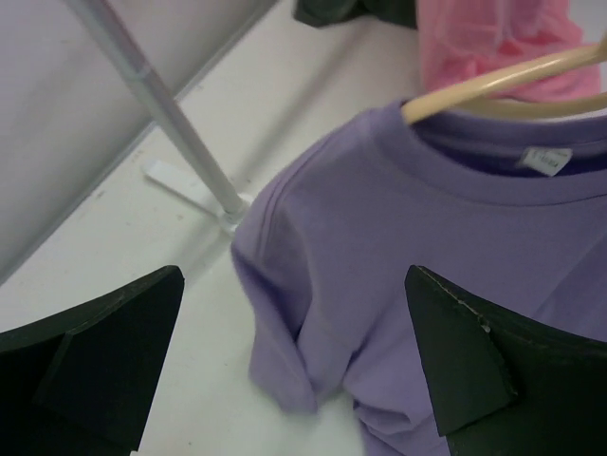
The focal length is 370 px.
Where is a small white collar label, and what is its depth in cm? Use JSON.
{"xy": [542, 160], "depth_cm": 20.2}
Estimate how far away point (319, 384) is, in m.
0.34
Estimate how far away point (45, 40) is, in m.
0.47
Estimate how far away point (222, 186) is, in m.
0.40
